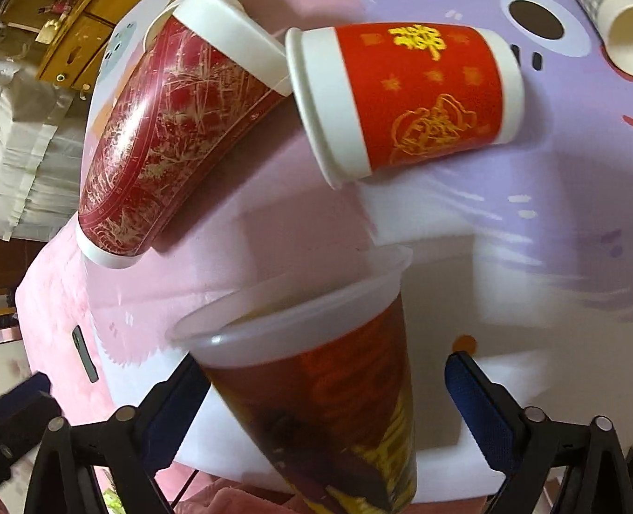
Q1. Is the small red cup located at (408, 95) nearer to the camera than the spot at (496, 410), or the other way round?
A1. the spot at (496, 410)

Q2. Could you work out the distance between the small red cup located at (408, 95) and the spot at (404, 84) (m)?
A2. 0.004 m

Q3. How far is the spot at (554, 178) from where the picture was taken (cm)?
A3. 11.7 cm

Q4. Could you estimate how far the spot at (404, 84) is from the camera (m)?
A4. 0.087 m

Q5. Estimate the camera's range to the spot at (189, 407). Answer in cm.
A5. 8.7 cm

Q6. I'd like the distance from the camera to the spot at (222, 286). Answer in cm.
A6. 17.3 cm

